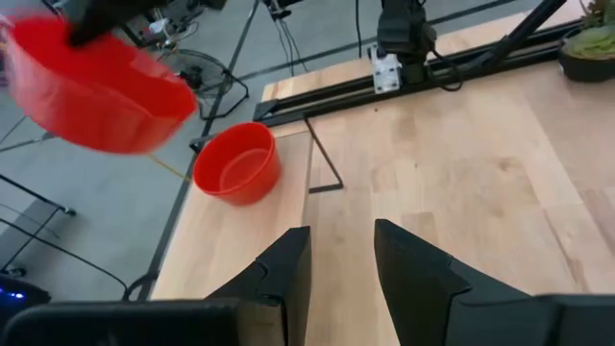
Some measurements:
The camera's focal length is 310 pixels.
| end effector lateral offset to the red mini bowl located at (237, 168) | Left 5 inches. |
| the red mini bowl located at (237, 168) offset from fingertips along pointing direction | 13 inches. |
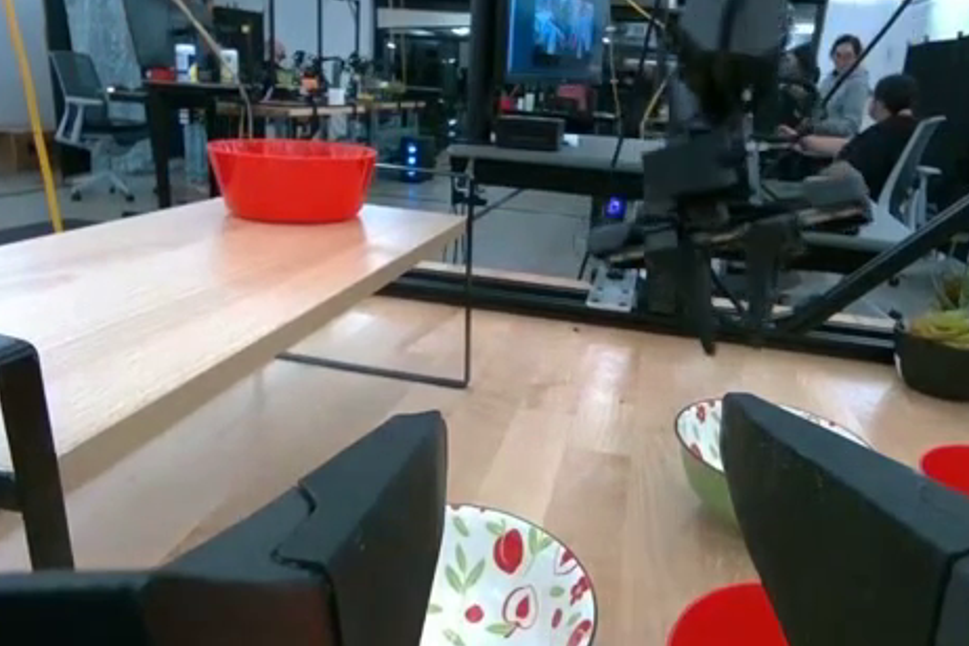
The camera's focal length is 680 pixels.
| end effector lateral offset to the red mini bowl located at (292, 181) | Left 6 inches. |
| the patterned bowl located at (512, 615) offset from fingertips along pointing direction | 6 inches. |
